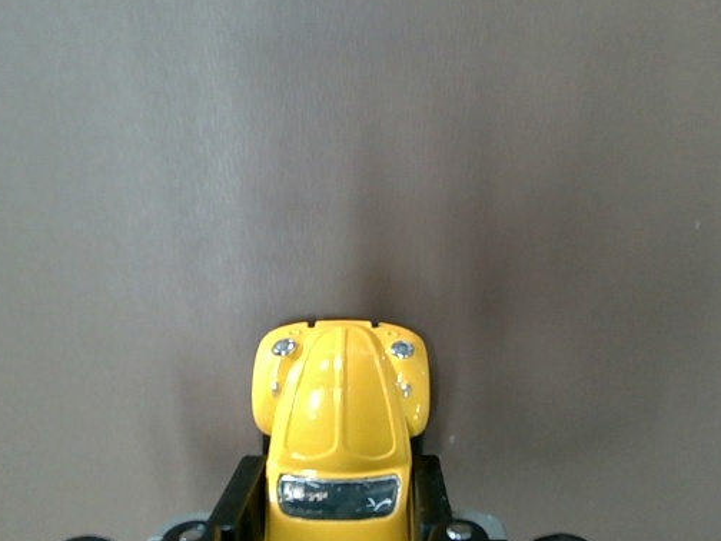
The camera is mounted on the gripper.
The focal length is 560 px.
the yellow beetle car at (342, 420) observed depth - 5 in.
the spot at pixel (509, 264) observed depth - 6 in.
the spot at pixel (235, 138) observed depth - 6 in.
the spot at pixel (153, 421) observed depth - 6 in.
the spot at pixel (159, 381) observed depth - 6 in.
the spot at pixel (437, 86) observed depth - 6 in.
